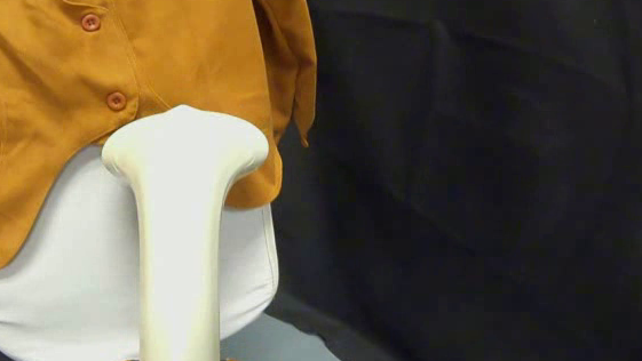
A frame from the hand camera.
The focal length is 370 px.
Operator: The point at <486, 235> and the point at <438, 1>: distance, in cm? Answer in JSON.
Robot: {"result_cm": 44.2}
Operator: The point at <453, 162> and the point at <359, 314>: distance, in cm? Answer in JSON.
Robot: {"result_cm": 50.5}
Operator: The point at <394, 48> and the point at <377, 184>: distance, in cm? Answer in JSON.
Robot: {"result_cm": 30.3}
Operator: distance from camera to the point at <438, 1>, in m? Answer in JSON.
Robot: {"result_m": 0.530}
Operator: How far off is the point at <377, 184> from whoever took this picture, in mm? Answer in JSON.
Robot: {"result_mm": 762}
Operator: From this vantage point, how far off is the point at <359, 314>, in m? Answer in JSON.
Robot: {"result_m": 0.895}
